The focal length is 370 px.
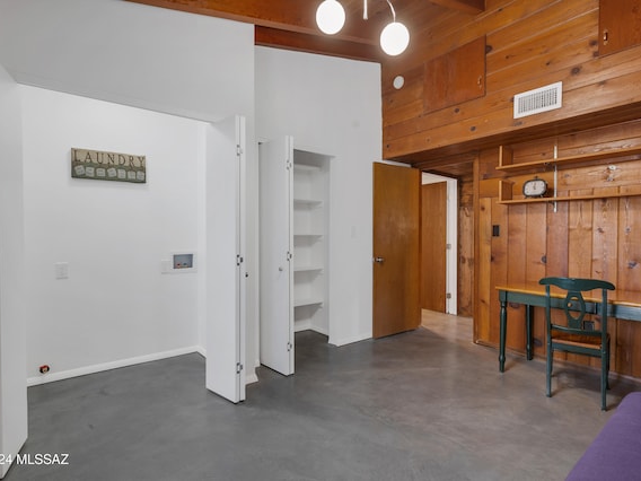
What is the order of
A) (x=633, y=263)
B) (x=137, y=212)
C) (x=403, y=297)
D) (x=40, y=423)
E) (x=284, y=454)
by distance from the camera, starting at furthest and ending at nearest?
(x=403, y=297), (x=137, y=212), (x=633, y=263), (x=40, y=423), (x=284, y=454)

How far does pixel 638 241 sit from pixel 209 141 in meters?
3.60

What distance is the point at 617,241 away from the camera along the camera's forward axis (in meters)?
3.06

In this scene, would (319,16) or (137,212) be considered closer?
(319,16)

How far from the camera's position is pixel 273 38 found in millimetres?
3626

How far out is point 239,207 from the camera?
2696mm

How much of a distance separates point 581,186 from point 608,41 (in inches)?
46.8

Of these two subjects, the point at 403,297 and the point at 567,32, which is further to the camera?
the point at 403,297

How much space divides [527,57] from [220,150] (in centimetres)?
270

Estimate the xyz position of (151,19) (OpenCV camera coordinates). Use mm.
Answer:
(-1171, -1537, 2603)

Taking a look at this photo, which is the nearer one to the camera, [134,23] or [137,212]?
[134,23]

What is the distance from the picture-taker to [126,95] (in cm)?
249

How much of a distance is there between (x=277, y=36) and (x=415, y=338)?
3.61 metres

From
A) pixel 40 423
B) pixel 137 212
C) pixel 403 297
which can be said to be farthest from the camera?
pixel 403 297

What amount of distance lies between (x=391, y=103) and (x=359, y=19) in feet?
3.24

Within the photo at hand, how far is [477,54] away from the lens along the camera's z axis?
343 centimetres

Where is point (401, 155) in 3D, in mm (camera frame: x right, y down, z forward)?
(953, -1001, 4290)

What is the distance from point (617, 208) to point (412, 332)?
2.51 m

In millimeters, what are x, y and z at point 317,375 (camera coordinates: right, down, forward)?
(-21, 1184, 3229)

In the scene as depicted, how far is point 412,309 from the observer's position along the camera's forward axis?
4676 millimetres

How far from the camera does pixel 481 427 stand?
2.34m

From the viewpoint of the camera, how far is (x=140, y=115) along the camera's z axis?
3546mm

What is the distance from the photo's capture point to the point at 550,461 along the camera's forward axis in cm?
198
